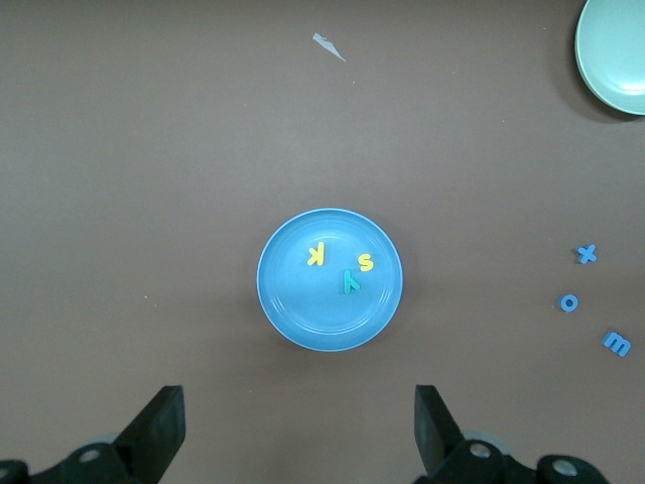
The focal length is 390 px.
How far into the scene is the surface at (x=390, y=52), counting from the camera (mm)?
Roughly 526mm.
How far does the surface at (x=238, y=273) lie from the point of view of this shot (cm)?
I'd say 55.0cm.
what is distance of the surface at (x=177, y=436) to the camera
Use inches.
Around 5.7in.
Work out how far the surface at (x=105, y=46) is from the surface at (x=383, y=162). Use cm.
Roughly 40.5cm.
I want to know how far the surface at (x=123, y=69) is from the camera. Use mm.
That's 521mm.
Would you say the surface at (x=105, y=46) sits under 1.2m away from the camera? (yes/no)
yes
